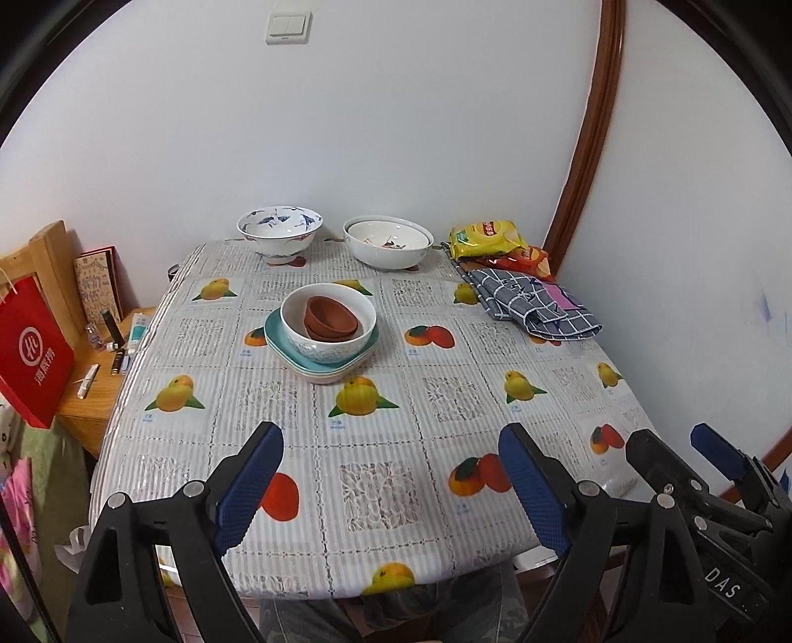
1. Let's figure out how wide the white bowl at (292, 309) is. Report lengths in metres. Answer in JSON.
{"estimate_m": 0.118}
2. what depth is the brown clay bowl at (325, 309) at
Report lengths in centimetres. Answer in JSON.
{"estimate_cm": 40.5}
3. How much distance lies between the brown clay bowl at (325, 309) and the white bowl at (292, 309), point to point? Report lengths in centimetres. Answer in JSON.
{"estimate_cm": 4.9}
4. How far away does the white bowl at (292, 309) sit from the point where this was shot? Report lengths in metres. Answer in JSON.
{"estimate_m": 0.372}
